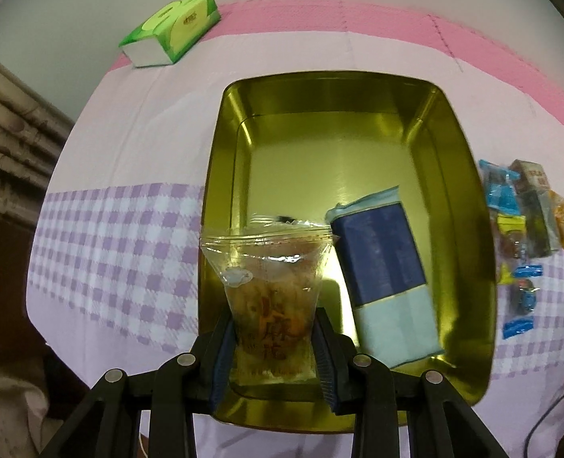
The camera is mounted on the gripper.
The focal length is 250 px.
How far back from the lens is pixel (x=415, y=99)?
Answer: Pixel (x=415, y=99) sits about 0.166 m away.
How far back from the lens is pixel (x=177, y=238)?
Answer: Pixel (x=177, y=238) sits about 0.185 m away.
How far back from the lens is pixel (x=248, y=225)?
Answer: Pixel (x=248, y=225) sits about 0.180 m away.
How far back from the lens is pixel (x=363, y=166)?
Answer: Pixel (x=363, y=166) sits about 0.183 m away.
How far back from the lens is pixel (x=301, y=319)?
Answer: Pixel (x=301, y=319) sits about 0.104 m away.
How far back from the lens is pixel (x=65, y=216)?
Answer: Pixel (x=65, y=216) sits about 0.220 m away.
